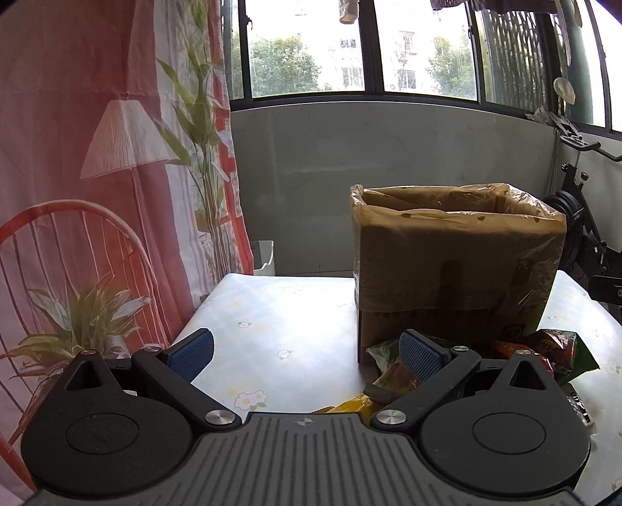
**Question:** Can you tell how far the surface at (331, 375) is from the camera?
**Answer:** I'd estimate 392 mm.

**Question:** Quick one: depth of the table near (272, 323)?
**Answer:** Somewhere near 517 mm.

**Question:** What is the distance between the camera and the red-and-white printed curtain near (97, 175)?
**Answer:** Roughly 325 mm.

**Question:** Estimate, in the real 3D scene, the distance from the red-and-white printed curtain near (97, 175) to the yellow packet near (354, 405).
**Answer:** Around 440 mm, point to point.

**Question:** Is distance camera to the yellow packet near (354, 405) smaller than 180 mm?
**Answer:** No

